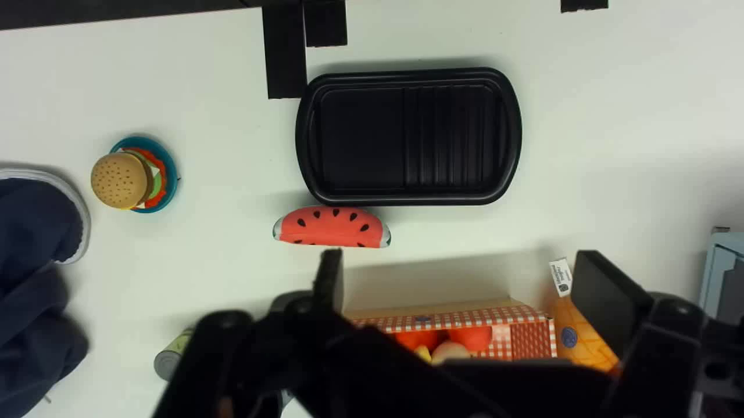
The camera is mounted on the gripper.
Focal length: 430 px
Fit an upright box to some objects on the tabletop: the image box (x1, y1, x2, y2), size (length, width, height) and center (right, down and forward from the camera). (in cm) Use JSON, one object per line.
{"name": "black tray", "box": [296, 68, 521, 206], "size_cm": [25.5, 15.5, 2.8], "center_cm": [4.2, -8.3, 50.8]}

